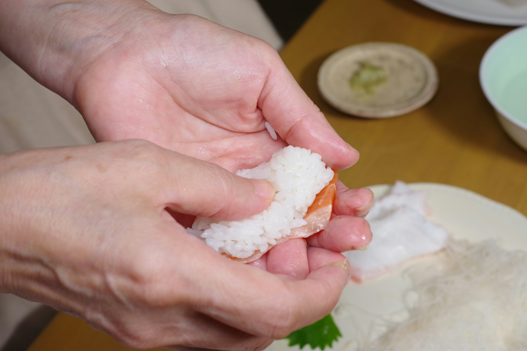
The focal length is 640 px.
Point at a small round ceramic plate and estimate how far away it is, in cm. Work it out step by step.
Position in the image: (377, 79)
Edge pixels: (318, 80), (437, 78)
Apparent size = sqrt((437 - 318)^2 + (80 - 78)^2) = 119 px
Actual size: about 8.1 cm
Depth = focal length * actual size / apparent size = 640 * 8.1 / 119 = 43.6 cm
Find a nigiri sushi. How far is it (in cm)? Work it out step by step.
Position in the image: (282, 212)
Edge pixels: (216, 250), (330, 168)
Apparent size = sqrt((330 - 216)^2 + (250 - 168)^2) = 140 px
Actual size: about 6.1 cm
Depth = focal length * actual size / apparent size = 640 * 6.1 / 140 = 27.9 cm
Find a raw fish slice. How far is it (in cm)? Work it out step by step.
Position in the image: (311, 217)
Edge pixels: (240, 262), (336, 192)
Apparent size = sqrt((336 - 240)^2 + (262 - 192)^2) = 119 px
Actual size: about 5.2 cm
Depth = focal length * actual size / apparent size = 640 * 5.2 / 119 = 28.0 cm
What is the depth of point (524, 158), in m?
0.392
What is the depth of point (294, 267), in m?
0.267
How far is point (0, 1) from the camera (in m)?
0.321
